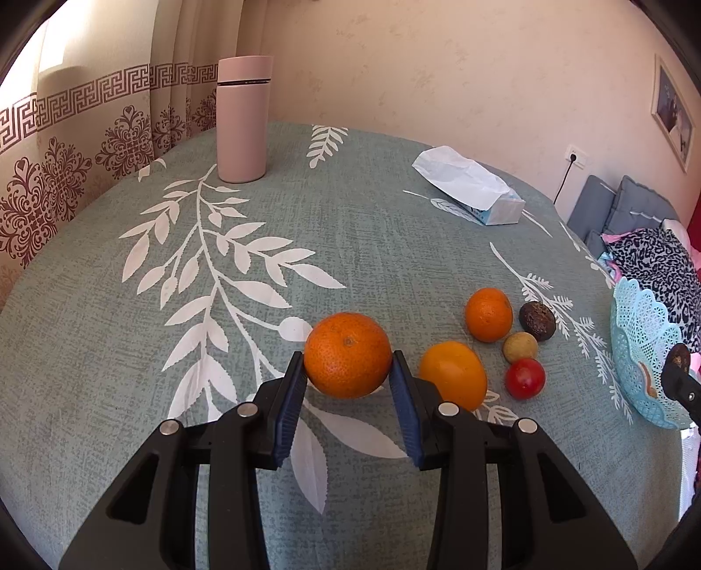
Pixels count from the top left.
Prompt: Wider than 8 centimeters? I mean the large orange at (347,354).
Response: No.

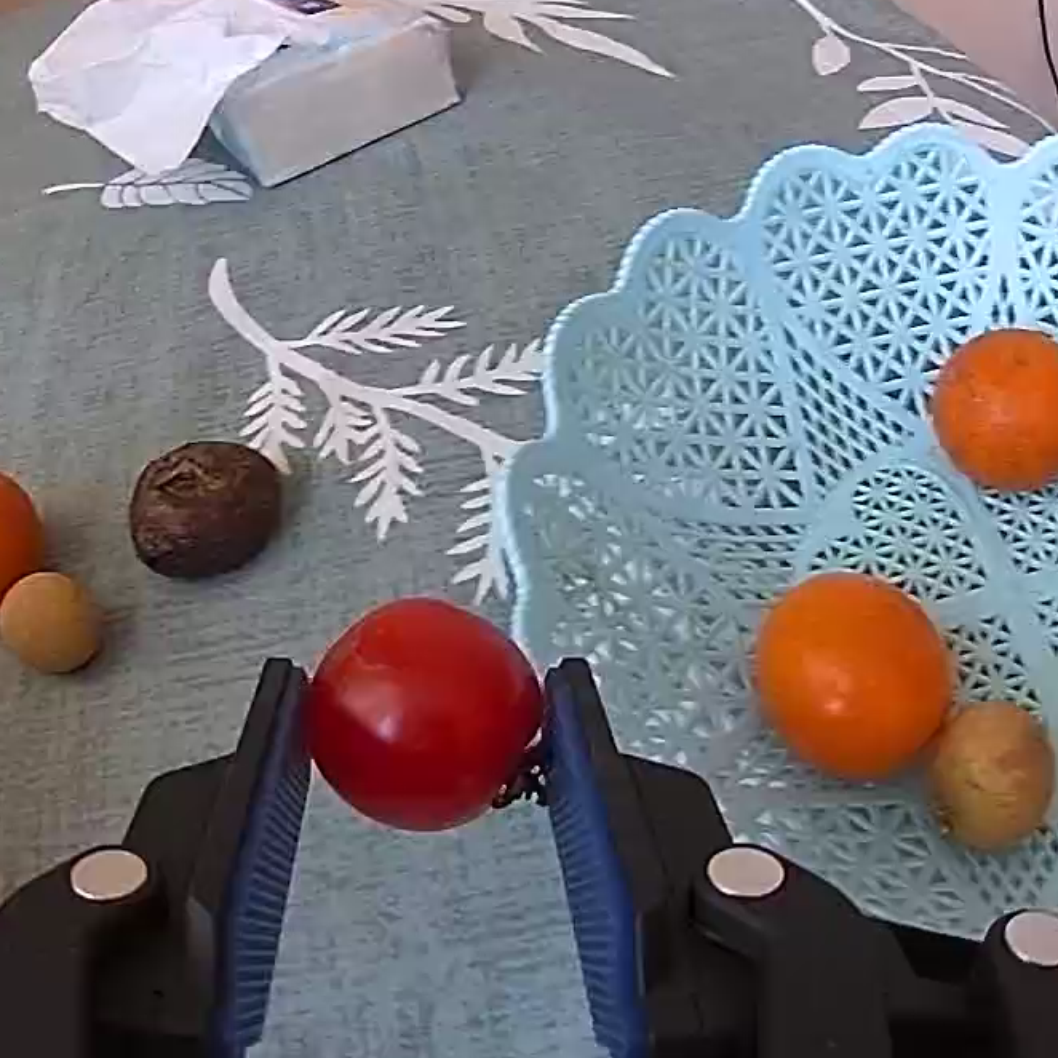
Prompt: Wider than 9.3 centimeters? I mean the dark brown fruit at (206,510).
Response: No.

